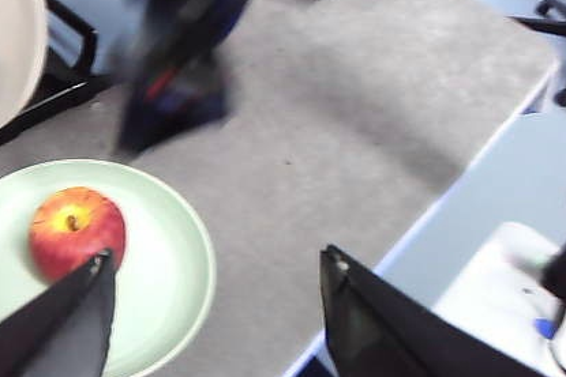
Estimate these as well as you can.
[request] what's the forward distance to the red apple at (77, 233) from the fingertips along the gripper's axis
Tell me briefly.
[reply] About 276 mm, forward only.
[request] Robot, how far are your fingertips from the green plate at (167, 267)? Tell me briefly.
[reply] That's about 373 mm.
[request] Sideways adjustment for the red apple at (77, 233)? Tell me briefly.
[reply] That's 101 mm left.
